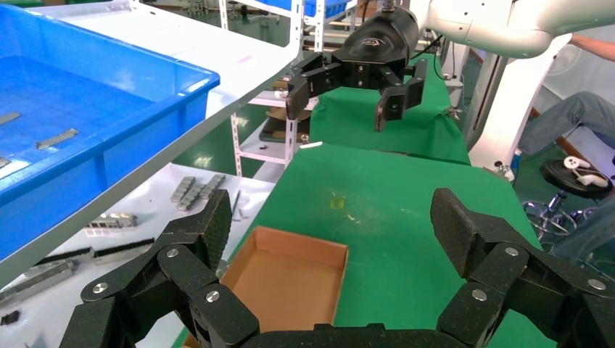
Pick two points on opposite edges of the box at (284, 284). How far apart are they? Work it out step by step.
Real size ≈ 19.4 cm
Edges: (226, 271), (338, 296)
Apparent size = √((338 − 226)² + (296 − 271)²) = 115 px
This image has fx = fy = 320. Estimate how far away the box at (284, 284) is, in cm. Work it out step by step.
Distance = focal length × real size / apparent size = 320 × 19.4 / 115 = 54.0 cm
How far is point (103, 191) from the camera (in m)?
0.290
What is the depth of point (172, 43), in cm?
59.5
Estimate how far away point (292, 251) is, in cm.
59.6
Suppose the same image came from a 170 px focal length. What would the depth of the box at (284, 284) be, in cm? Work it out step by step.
Distance = focal length × real size / apparent size = 170 × 19.4 / 115 = 28.7 cm
